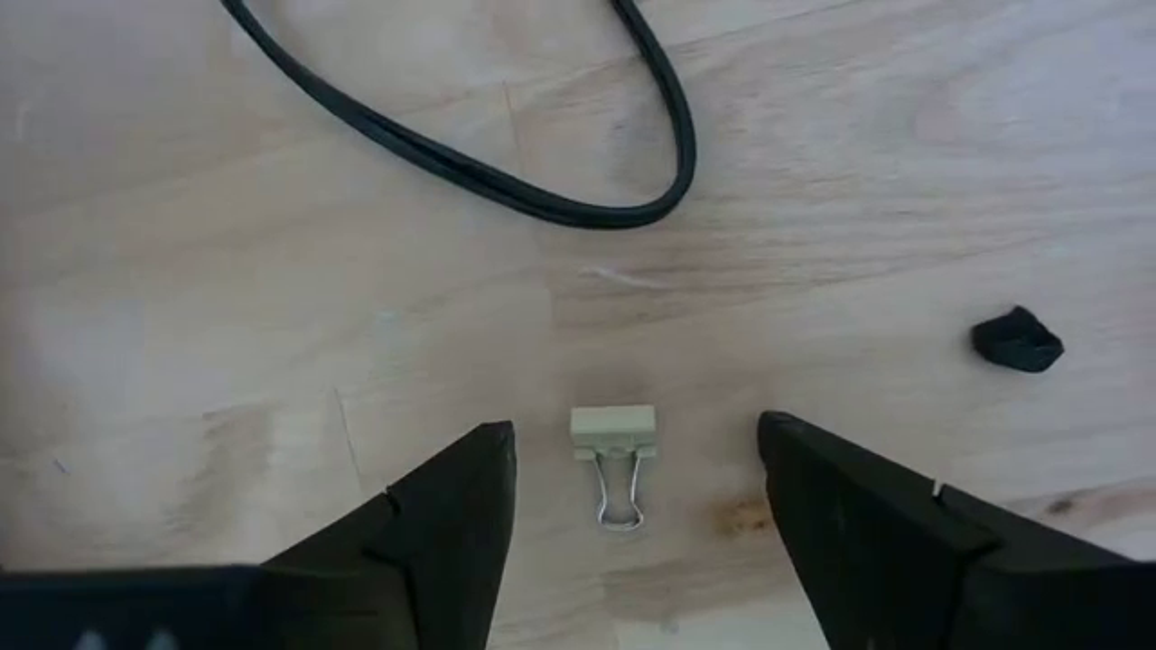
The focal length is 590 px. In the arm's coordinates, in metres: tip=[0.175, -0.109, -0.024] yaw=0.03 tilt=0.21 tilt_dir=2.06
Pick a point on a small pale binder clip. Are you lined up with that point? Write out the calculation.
Small pale binder clip: pixel (615, 459)
Where the gripper would land: (637, 429)
Offset right in the picture ≈ -0.004 m
Offset up in the picture ≈ -0.006 m
Picture right, in the arm's axes = (cos(yaw), sin(yaw)) = (cos(0.03), sin(0.03)) = (1.000, 0.030)
Picture up, in the arm's axes = (-sin(yaw), cos(yaw)) = (-0.030, 1.000)
Move = offset right × picture right + offset up × picture up = -0.004 × (1.000, 0.030) + (-0.006) × (-0.030, 1.000) = (-0.004, -0.006) m
New position = tip + move = (0.175, -0.109) + (-0.004, -0.006) = (0.171, -0.115) m
Distance to move = √((-0.004)² + (-0.006)²) = 0.007 m
Lined up (within 0.02 m)? 0.007 < 0.02, so yes
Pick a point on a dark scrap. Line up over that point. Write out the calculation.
Dark scrap: pixel (1017, 338)
Where the gripper would land: (637, 429)
Offset right in the picture ≈ 0.066 m
Offset up in the picture ≈ 0.019 m
Picture right, in the arm's axes = (cos(yaw), sin(yaw)) = (cos(0.03), sin(0.03)) = (1.000, 0.030)
Picture up, in the arm's axes = (-sin(yaw), cos(yaw)) = (-0.030, 1.000)
Move = offset right × picture right + offset up × picture up = 0.066 × (1.000, 0.030) + 0.019 × (-0.030, 1.000) = (0.065, 0.021) m
New position = tip + move = (0.175, -0.109) + (0.065, 0.021) = (0.240, -0.088) m
Distance to move = √(0.065² + 0.021²) = 0.068 m
Lined up before the move (within 0.02 m)? 0.068 ≥ 0.02, so no
